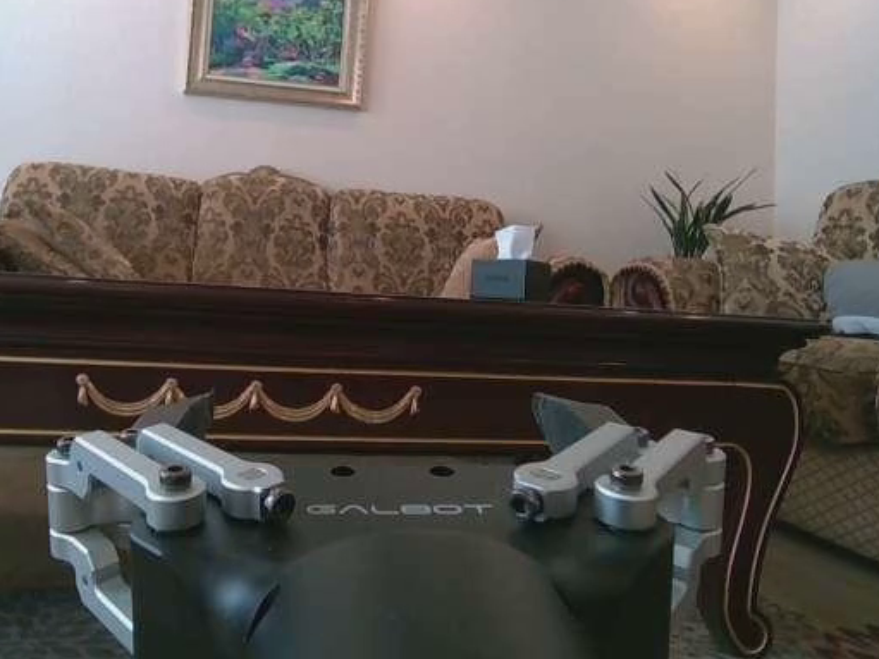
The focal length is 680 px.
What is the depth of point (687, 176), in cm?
333.2
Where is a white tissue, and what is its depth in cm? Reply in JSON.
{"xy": [516, 238], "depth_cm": 134.8}
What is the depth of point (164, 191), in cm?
268.6
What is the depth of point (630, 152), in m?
3.29
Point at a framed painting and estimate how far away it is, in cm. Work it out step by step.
Pixel: (276, 28)
Endpoints: (191, 22), (364, 37)
Size in pixels = sqrt((364 - 191)^2 + (37 - 22)^2) = 174 px
True size ≈ 78.4 cm
Depth = focal length * true size / size in pixels = 680 * 78.4 / 174 = 306.4 cm
